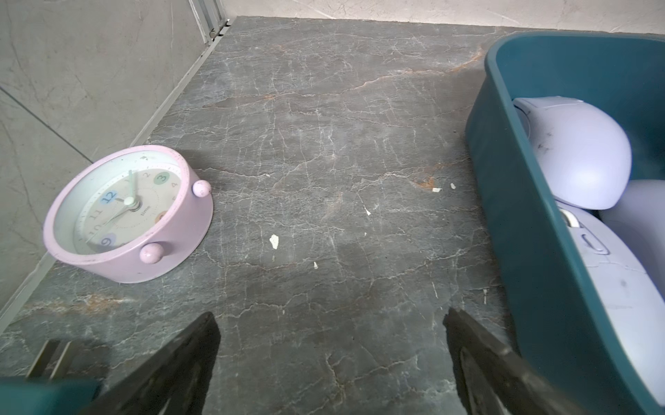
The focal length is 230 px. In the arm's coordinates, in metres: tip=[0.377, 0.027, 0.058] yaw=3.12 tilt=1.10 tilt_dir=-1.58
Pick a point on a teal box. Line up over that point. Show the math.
Teal box: pixel (606, 70)
Spot straight below the gripper: (334, 343)
Gap right in the image ~ 0.217 m
Gap up in the image ~ 0.169 m
Image right, in the arm's axes = (cos(yaw), sin(yaw)) = (cos(3.12), sin(3.12)) = (-1.000, 0.022)
Image up, in the arm's axes = (-sin(yaw), cos(yaw)) = (-0.022, -1.000)
Move = gap right * image right + gap up * image up = 0.217 * (-1.000, 0.022) + 0.169 * (-0.022, -1.000) = (-0.221, -0.164) m
Goal = tip + move = (0.377, 0.027) + (-0.221, -0.164) = (0.156, -0.137) m
Length of the move = sqrt((-0.221)**2 + (-0.164)**2) = 0.275 m
Lined up already (within 0.02 m)? 0.275 >= 0.02, so no
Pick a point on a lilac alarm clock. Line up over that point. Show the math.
Lilac alarm clock: pixel (130, 217)
Spot straight below the gripper: (334, 343)
Gap right in the image ~ -0.132 m
Gap up in the image ~ 0.066 m
Image right, in the arm's axes = (cos(yaw), sin(yaw)) = (cos(3.12), sin(3.12)) = (-1.000, 0.022)
Image up, in the arm's axes = (-sin(yaw), cos(yaw)) = (-0.022, -1.000)
Move = gap right * image right + gap up * image up = -0.132 * (-1.000, 0.022) + 0.066 * (-0.022, -1.000) = (0.131, -0.069) m
Goal = tip + move = (0.377, 0.027) + (0.131, -0.069) = (0.508, -0.042) m
Length of the move = sqrt(0.131**2 + (-0.069)**2) = 0.148 m
Lined up already (within 0.02 m)? 0.148 >= 0.02, so no
